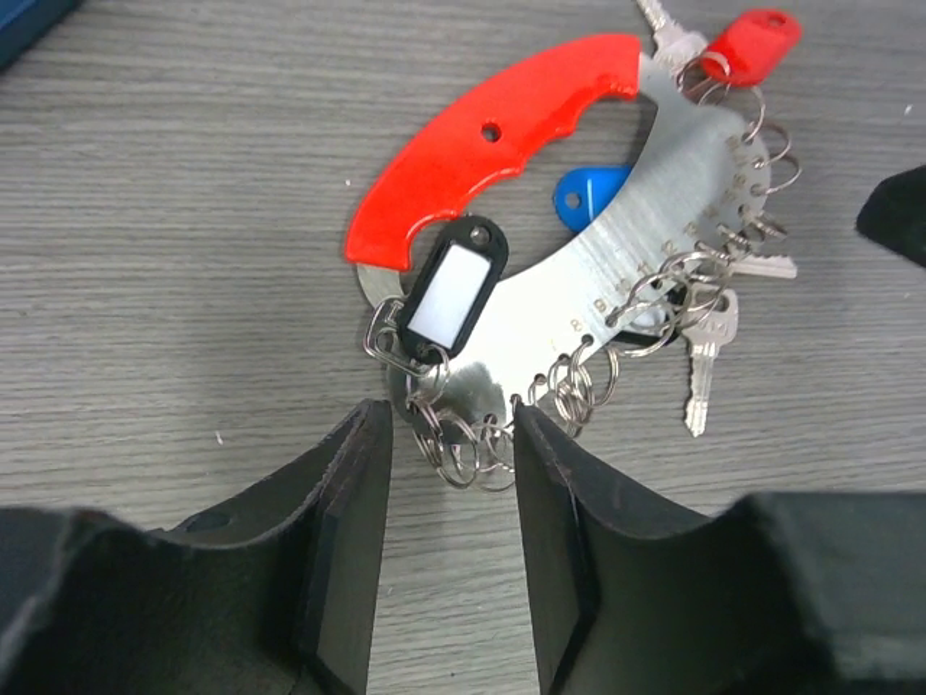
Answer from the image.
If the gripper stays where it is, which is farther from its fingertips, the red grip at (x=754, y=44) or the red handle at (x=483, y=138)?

red grip

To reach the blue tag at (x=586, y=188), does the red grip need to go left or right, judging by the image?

left

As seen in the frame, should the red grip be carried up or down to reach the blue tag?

down

